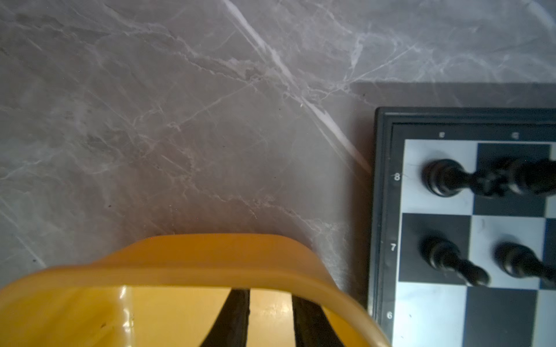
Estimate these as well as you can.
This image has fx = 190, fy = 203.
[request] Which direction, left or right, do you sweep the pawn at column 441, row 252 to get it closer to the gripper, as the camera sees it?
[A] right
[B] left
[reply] [B]
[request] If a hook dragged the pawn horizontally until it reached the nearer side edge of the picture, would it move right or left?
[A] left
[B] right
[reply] [B]
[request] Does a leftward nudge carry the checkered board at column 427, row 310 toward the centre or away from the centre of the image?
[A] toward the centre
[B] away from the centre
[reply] [A]
